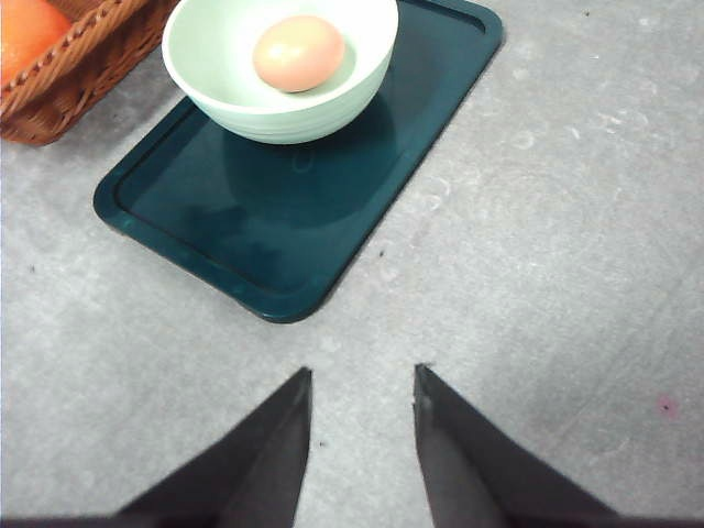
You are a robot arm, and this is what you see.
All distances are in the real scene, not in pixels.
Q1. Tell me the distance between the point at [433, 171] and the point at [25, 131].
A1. 255 mm

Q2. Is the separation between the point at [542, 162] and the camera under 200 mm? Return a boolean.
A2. False

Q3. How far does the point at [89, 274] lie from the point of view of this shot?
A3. 290 mm

